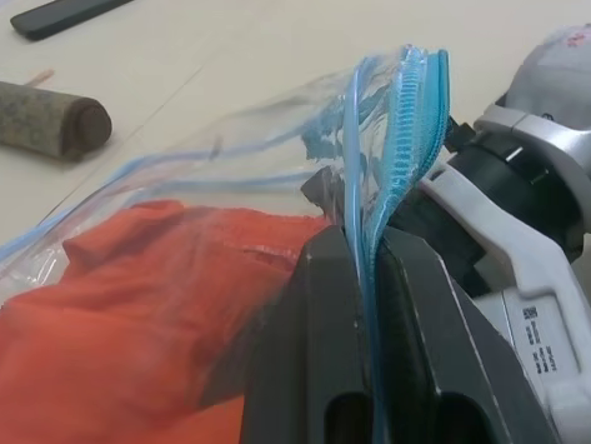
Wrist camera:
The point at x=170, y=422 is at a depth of 0.176 metres.
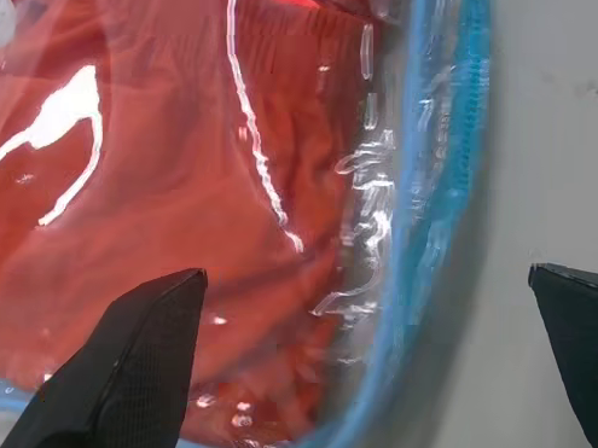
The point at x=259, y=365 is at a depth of 0.124 metres.
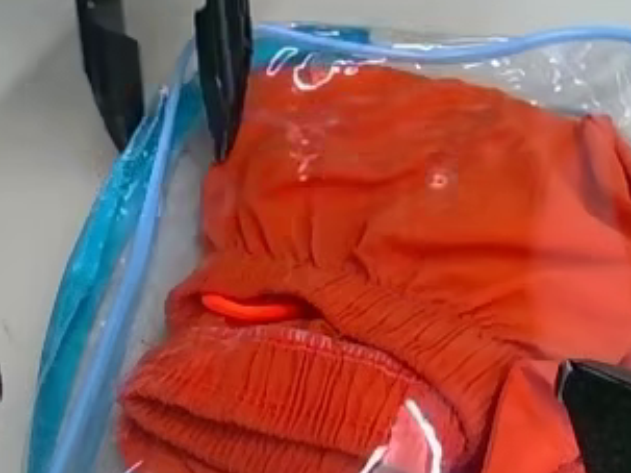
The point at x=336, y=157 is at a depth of 0.286 metres.
